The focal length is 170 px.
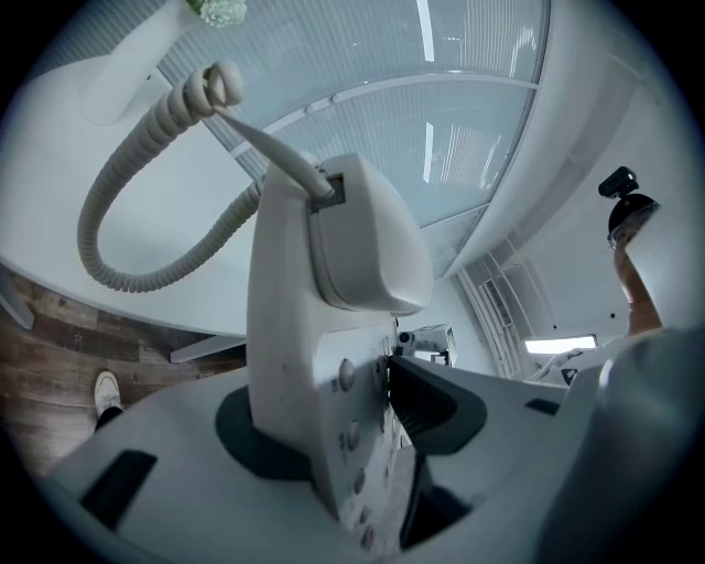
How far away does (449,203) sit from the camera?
45.87 inches

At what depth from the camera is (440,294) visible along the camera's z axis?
3387 millimetres

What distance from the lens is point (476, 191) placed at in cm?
109.6

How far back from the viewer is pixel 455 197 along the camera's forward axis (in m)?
1.115

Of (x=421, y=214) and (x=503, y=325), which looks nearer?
(x=421, y=214)

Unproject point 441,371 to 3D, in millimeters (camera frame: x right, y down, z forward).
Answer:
(42, 44, 68)

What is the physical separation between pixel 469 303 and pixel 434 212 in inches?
118.74

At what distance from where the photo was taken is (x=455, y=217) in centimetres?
136.5

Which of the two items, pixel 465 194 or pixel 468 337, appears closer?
pixel 465 194

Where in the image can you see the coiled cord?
(111, 182)

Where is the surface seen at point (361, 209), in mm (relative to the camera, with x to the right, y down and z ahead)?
(3, -23, 52)

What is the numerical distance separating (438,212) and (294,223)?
1.495 m

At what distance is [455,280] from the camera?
3.432 metres

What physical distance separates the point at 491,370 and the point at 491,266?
7.732 feet

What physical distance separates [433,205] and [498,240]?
2393mm

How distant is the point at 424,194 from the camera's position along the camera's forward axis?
39.73 inches

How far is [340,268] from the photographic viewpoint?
0.166 feet

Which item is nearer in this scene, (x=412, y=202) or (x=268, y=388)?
(x=268, y=388)
